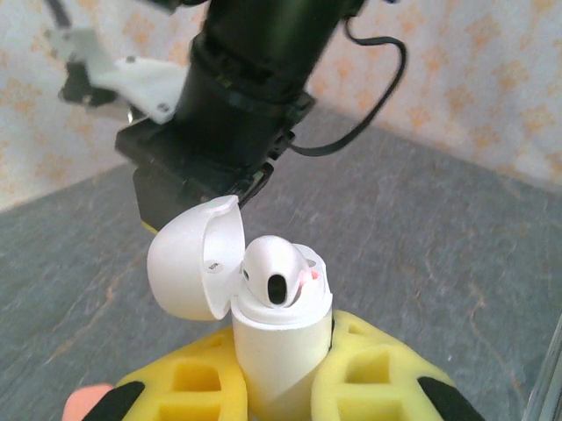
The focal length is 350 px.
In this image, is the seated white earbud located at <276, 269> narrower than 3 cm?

yes

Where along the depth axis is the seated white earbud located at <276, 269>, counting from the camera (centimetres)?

6.3

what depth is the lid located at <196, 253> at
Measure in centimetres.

6.3

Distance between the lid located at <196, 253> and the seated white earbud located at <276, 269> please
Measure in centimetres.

1.5

